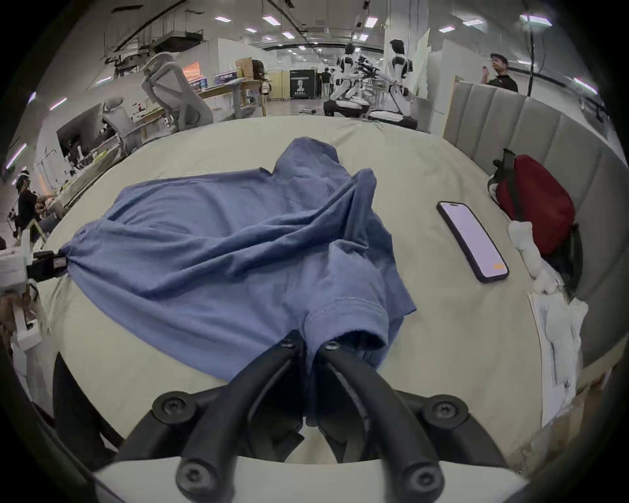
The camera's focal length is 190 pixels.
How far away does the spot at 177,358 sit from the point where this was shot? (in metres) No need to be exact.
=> 0.12 metres
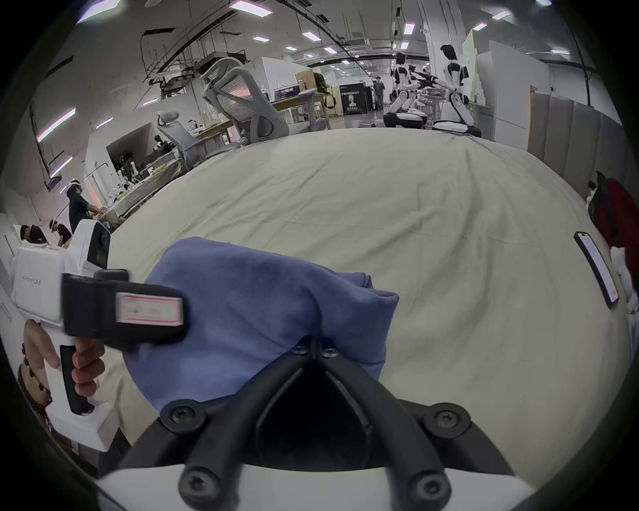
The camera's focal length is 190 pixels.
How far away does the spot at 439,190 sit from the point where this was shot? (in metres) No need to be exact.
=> 0.25 metres
